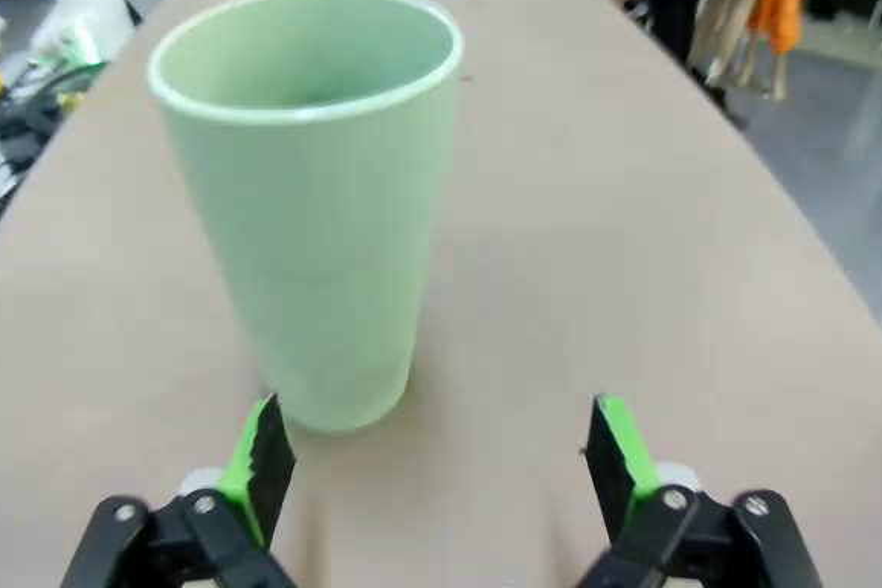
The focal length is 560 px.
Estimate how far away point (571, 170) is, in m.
0.379
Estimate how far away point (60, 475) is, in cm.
19.8
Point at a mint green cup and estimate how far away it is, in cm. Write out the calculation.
Location: (312, 266)
Edge pixels: (213, 245), (447, 158)
Size in pixels = sqrt((447 - 213)^2 + (245 - 158)^2) = 250 px
Real size ≈ 7.5 cm
Depth = focal length * real size / size in pixels = 560 * 7.5 / 250 = 16.8 cm
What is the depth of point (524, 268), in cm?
31.0
